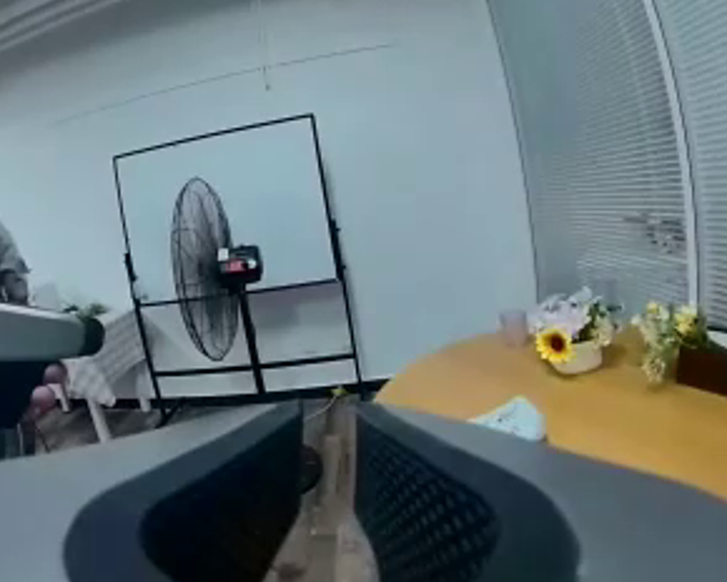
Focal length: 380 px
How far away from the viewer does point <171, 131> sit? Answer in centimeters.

229.3 cm or so.

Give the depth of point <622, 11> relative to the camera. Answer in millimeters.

About 954 mm from the camera.

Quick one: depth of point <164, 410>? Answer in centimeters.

Roughly 248.1 cm.

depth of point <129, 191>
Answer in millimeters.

The camera is 2053 mm from point <129, 191>.

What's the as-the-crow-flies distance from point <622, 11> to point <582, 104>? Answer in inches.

About 18.1 in, straight-line.

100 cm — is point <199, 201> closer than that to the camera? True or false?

false

